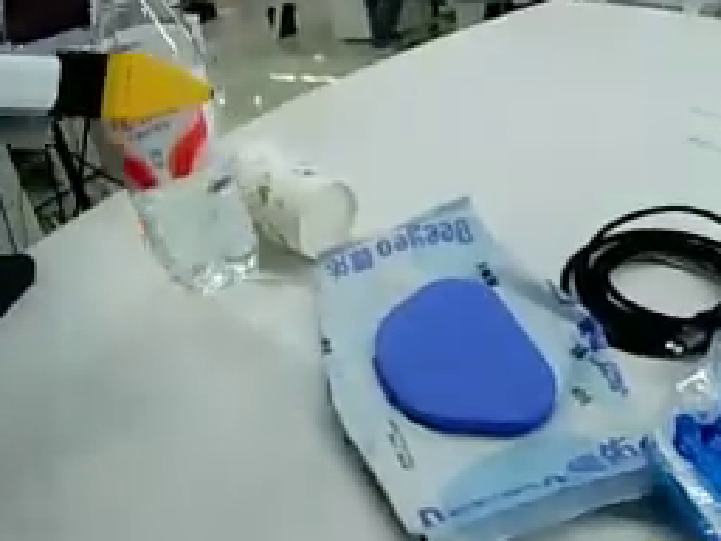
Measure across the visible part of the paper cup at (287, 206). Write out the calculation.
Real size: about 4.9 cm
Edges: (273, 239), (305, 167)
Apparent size = sqrt((305 - 273)^2 + (239 - 167)^2) = 79 px
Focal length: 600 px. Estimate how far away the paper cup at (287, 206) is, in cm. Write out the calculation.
Depth = focal length * real size / apparent size = 600 * 4.9 / 79 = 37.2 cm
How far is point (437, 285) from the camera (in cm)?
32.4
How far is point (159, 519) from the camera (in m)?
0.23
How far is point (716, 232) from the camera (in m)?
0.35
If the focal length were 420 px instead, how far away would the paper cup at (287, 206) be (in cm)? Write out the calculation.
Depth = focal length * real size / apparent size = 420 * 4.9 / 79 = 26.1 cm
